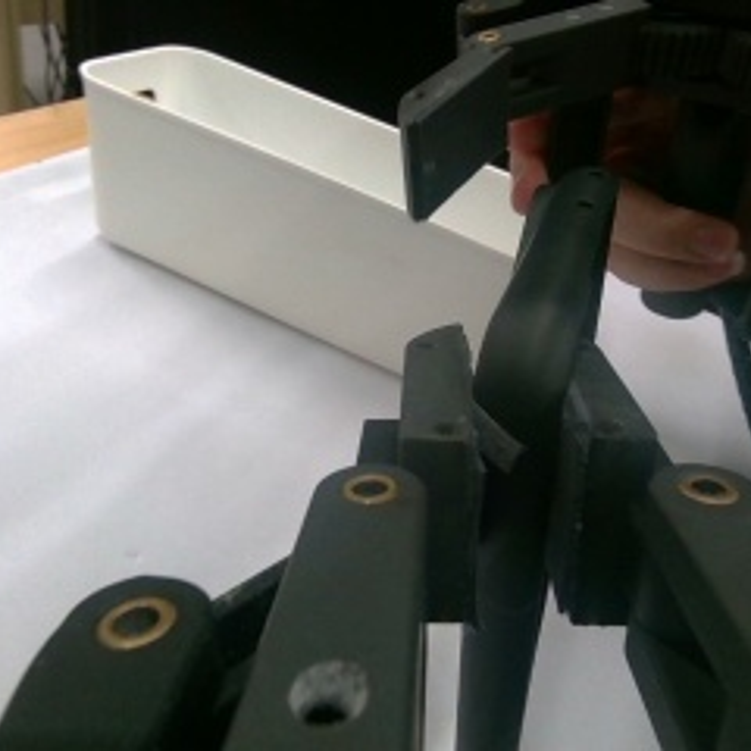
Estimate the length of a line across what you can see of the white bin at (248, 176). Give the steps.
Physical size ≈ 12.5 cm
Edges: (242, 301), (324, 102)
Size in pixels = √((324 − 242)² + (301 − 102)²) = 215 px
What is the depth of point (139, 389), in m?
0.309
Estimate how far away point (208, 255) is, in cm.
36.1
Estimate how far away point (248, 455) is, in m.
0.296
